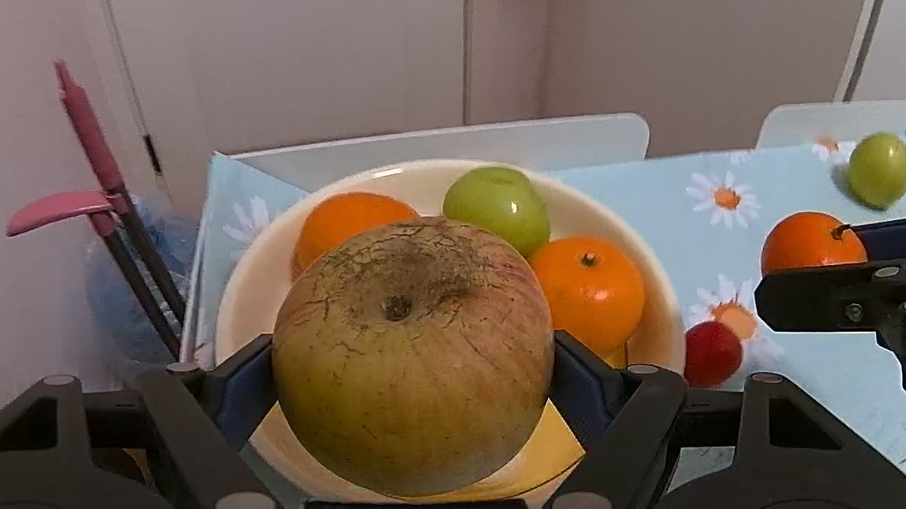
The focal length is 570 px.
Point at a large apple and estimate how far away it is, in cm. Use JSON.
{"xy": [414, 341], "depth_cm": 11.3}
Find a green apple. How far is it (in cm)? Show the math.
Position in the image: (495, 199)
Edges: (456, 180), (549, 227)
Size in pixels = √((549 - 456)² + (227 - 180)²) = 104 px
Real size ≈ 4.9 cm
Depth = focal length · real size / size in pixels = 570 · 4.9 / 104 = 26.9 cm
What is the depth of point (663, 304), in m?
0.232
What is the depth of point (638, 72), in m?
0.876
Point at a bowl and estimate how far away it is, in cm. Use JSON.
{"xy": [258, 286], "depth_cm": 25.5}
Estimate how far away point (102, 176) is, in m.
0.409
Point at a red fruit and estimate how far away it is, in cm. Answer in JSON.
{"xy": [712, 348], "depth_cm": 22.5}
